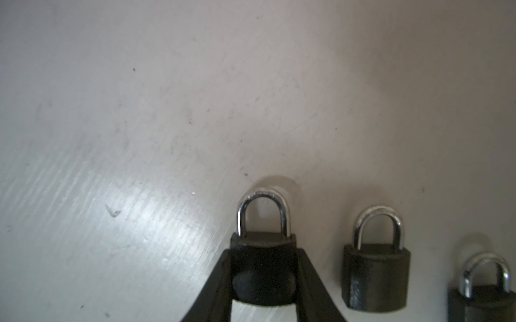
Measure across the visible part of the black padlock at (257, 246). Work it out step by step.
True span ≈ 3.1 cm
Opposite edges: (230, 248), (296, 245)
Apparent span = √((296 − 230)² + (248 − 245)²) = 66 px
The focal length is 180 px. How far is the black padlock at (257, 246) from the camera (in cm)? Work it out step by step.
Distance from the camera = focal length × true span / apparent span = 180 × 3.1 / 66 = 8.5 cm
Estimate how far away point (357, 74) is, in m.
0.09
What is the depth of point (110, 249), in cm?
9.4
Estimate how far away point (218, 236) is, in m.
0.10
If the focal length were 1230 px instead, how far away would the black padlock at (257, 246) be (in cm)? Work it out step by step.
Distance from the camera = focal length × true span / apparent span = 1230 × 3.1 / 66 = 57.8 cm
